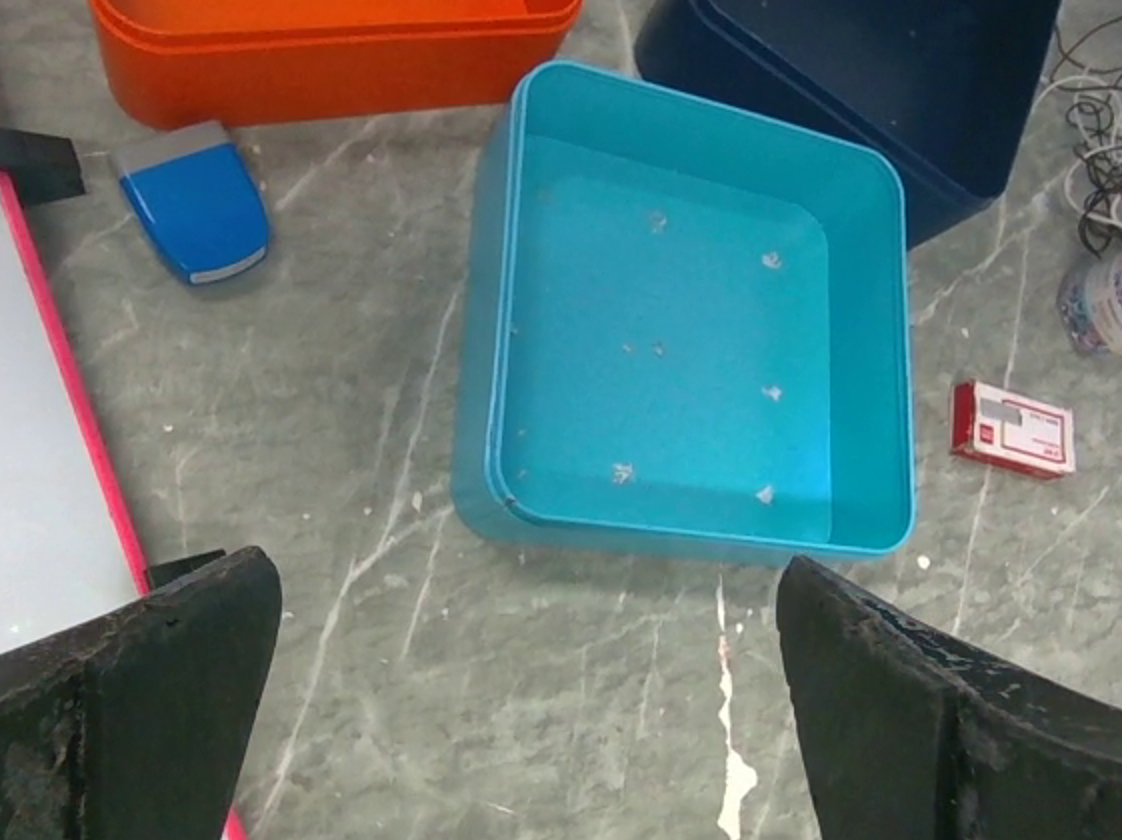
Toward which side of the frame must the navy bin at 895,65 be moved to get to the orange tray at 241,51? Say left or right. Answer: left
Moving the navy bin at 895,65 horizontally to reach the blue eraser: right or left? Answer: left
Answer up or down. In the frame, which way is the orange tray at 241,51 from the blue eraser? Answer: up
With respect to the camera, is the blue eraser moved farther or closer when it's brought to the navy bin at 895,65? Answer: farther
